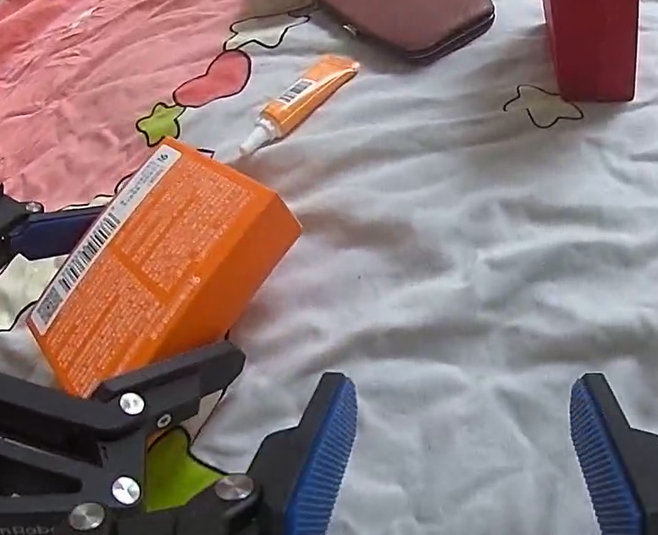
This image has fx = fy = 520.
In this photo, of pixel [207, 442] and pixel [182, 100], the one closer to the camera is pixel [207, 442].
Pixel [549, 485] appears at a camera distance of one hundred thirty-six millimetres.
In this image, the depth of pixel [607, 438] is roughly eighty-three millimetres.
In the depth comparison of pixel [107, 438] and pixel [626, 73], the closer one is pixel [107, 438].
A straight line from pixel [626, 73] to pixel [182, 100] would be two hundred thirty-three millimetres long.
